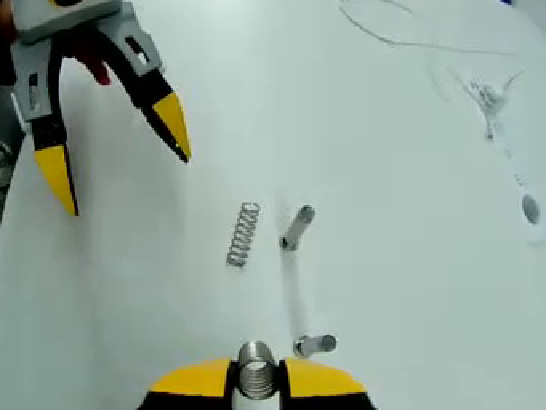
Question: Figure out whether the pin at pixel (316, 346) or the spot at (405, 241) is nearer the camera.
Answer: The pin at pixel (316, 346) is closer.

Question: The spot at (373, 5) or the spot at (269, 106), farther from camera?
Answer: The spot at (373, 5) lies farther out.

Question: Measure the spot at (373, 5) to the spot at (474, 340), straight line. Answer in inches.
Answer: It comes to 20.3 in.

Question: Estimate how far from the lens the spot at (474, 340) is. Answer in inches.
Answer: Maybe 10.3 in.

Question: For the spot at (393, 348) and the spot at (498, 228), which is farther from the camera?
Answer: It would be the spot at (498, 228).

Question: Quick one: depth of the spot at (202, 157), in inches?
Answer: Roughly 11.7 in from the viewpoint.

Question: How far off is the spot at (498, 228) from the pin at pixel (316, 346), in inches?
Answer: It comes to 10.7 in.

